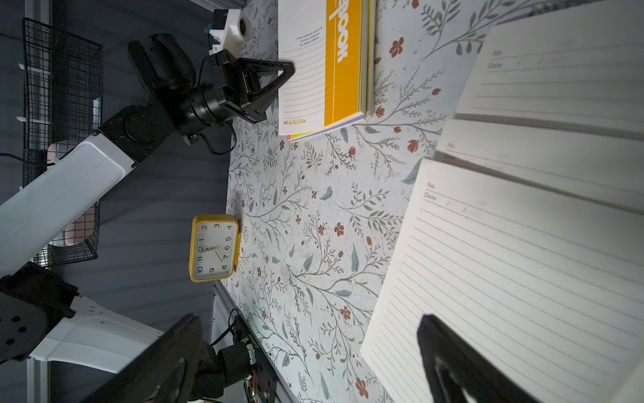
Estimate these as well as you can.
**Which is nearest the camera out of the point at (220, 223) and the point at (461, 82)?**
point at (461, 82)

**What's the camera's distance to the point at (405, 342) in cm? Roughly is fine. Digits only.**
22

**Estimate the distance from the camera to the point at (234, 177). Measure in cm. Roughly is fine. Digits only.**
61

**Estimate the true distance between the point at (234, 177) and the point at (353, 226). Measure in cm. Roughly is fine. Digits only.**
43

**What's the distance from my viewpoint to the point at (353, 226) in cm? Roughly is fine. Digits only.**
28

